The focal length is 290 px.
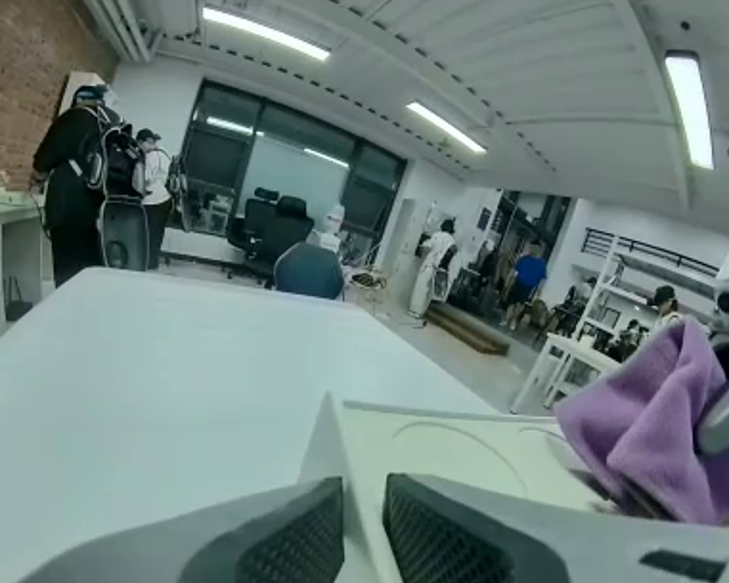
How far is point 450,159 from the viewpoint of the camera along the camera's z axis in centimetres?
512.8

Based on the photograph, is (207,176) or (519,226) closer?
(207,176)

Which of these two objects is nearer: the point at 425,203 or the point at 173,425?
the point at 173,425

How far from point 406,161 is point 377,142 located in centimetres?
69.2

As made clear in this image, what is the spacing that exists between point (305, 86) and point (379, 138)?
143.7 centimetres

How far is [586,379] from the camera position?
9.230 ft

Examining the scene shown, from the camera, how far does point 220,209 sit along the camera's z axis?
403.9cm

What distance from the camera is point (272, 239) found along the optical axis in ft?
9.652

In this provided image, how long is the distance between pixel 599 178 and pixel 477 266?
9.113 ft

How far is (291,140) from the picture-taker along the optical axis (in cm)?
425.8

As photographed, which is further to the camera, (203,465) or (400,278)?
(400,278)

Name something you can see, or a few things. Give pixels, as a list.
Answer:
- box (458,444)

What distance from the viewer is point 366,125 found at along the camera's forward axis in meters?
4.460

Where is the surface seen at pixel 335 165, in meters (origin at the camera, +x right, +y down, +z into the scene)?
(-0.463, -2.081, 4.649)

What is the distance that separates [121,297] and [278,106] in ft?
15.522

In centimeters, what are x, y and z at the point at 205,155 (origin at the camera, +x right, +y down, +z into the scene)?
(-225.2, -201.4, 377.3)

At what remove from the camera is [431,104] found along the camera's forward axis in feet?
11.385

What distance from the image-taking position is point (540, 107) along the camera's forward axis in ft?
8.465
